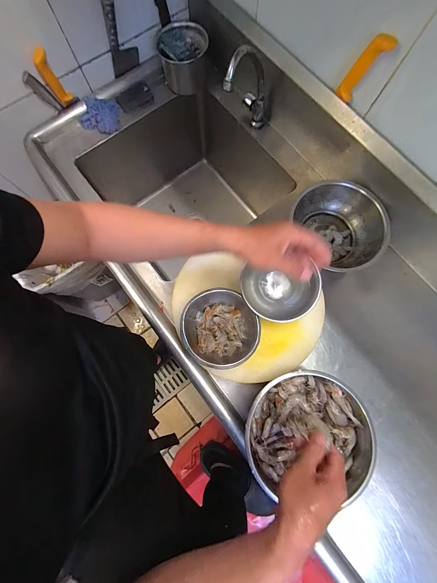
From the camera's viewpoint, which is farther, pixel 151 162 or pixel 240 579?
pixel 151 162

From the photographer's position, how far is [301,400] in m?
0.52

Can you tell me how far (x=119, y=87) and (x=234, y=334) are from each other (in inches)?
33.63

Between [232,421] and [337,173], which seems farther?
[337,173]

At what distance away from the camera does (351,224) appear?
67.0 cm

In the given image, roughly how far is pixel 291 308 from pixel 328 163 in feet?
1.51

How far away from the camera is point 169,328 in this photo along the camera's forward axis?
61.2 cm

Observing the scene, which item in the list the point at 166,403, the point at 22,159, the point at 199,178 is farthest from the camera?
the point at 166,403

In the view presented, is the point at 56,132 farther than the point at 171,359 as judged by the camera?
No

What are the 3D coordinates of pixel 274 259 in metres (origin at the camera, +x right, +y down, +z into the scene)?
(0.083, -0.047, 0.352)

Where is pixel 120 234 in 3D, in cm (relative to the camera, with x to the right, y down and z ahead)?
(-14.8, -8.7, 36.0)

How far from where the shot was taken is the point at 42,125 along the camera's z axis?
0.72m

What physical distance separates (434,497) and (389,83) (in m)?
0.91

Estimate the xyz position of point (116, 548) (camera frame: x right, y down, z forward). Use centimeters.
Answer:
(-16.4, 41.3, 38.4)

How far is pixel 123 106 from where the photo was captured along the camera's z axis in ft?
2.48

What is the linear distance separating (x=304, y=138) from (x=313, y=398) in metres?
0.71

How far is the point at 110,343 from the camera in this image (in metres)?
0.44

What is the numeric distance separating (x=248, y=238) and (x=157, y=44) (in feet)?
2.49

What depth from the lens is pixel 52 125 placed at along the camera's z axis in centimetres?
72.6

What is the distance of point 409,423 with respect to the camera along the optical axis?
578 millimetres

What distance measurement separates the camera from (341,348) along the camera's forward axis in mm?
629

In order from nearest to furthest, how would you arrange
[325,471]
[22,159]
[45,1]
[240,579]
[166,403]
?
[240,579] → [325,471] → [45,1] → [22,159] → [166,403]

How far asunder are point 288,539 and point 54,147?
3.341 ft
